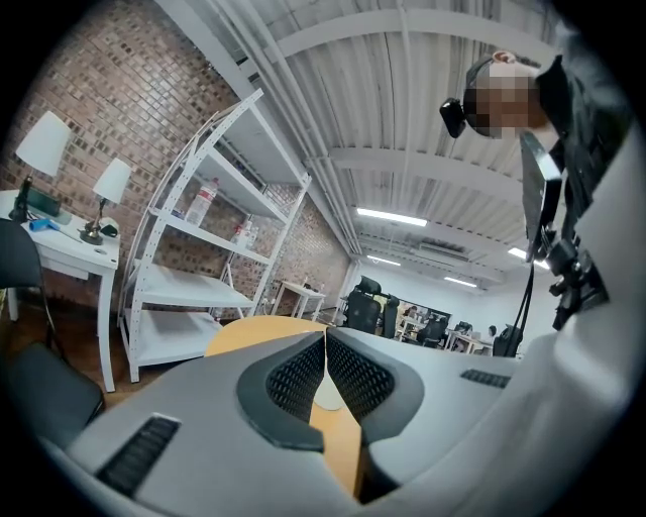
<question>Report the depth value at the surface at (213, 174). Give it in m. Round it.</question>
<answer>about 0.8 m</answer>
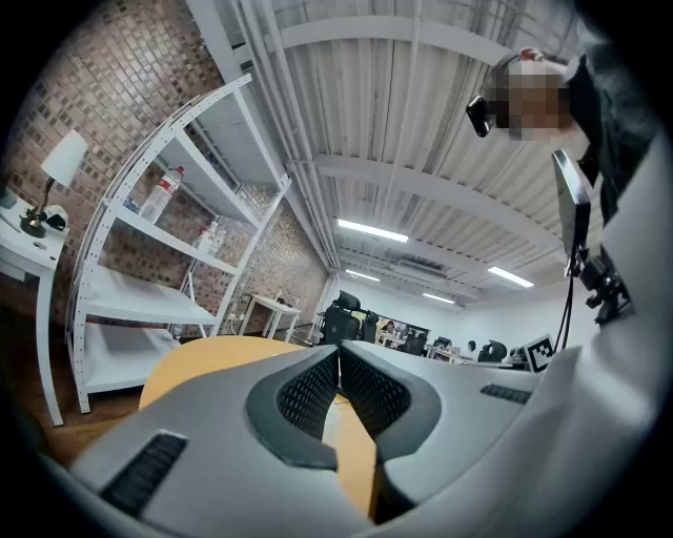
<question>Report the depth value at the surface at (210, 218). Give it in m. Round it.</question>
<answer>about 1.2 m</answer>
